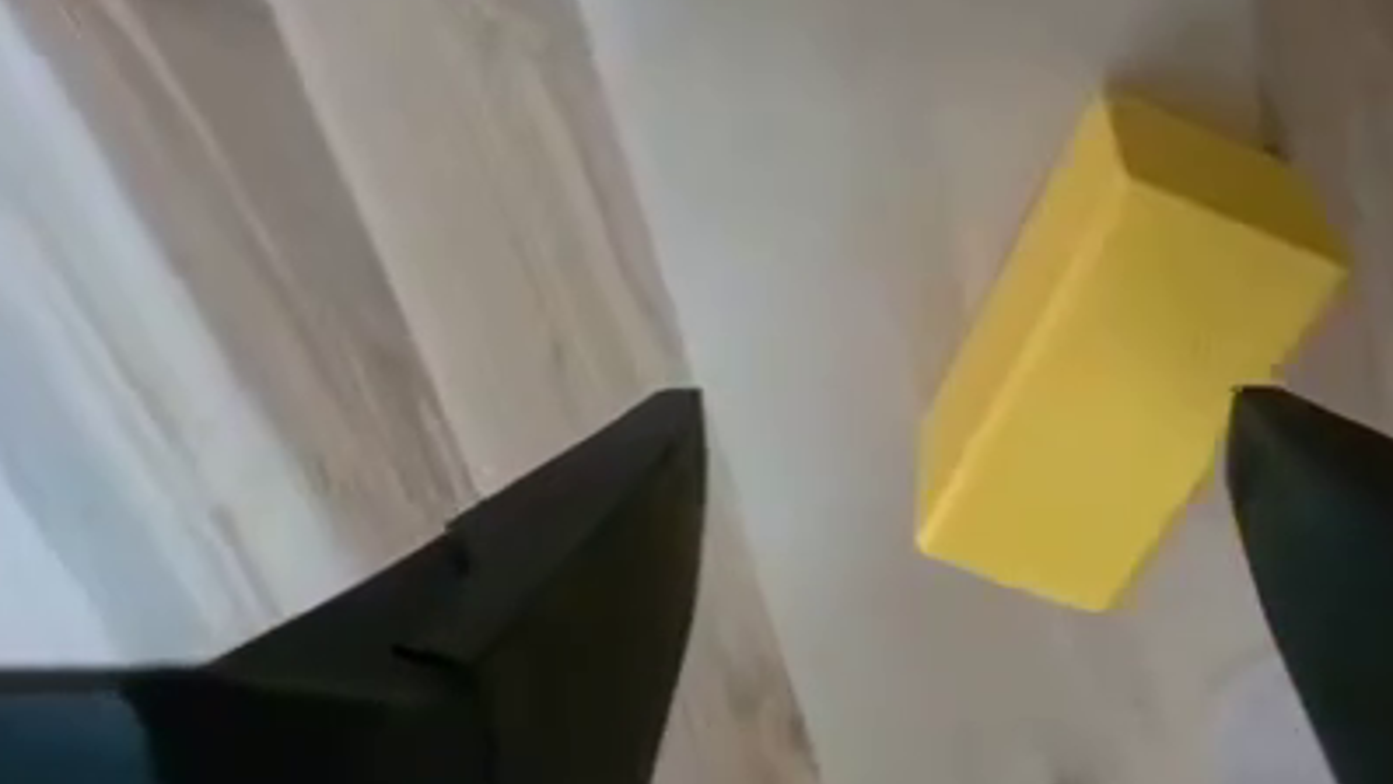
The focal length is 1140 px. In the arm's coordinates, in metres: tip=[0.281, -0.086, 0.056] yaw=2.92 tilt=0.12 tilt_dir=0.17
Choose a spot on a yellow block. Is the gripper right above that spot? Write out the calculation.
Yellow block: pixel (1121, 351)
Going straight down, the gripper lands at: (978, 233)
Error right in the picture: about 0.017 m
Error up in the picture: about -0.002 m
Picture right, in the arm's axes = (cos(yaw), sin(yaw)) = (cos(2.92), sin(2.92)) = (-0.976, 0.220)
Picture up, in the arm's axes = (-sin(yaw), cos(yaw)) = (-0.220, -0.976)
Move = error right * picture right + error up * picture up = 0.017 * (-0.976, 0.220) + (-0.002) * (-0.220, -0.976) = (-0.016, 0.006) m
Target = tip + move = (0.281, -0.086) + (-0.016, 0.006) = (0.265, -0.080) m
Length of the move = sqrt((-0.016)^2 + 0.006^2) = 0.017 m
Lined up (within 0.02 m)? 0.017 < 0.02, so yes
